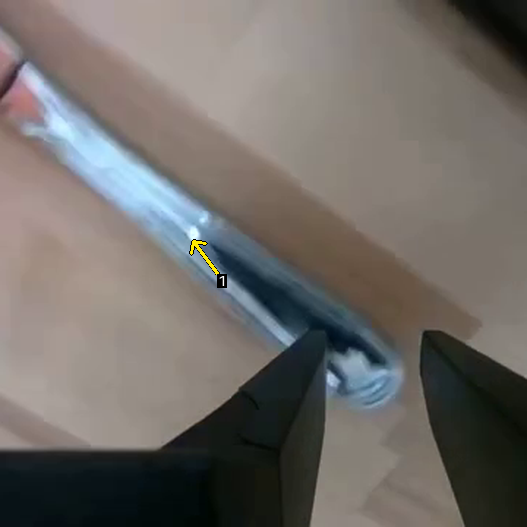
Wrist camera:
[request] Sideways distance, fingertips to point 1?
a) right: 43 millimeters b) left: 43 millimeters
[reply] b
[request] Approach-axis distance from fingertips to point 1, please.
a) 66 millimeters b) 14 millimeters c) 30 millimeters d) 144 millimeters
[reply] b
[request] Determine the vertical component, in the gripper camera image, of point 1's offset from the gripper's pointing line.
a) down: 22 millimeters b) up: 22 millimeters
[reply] b
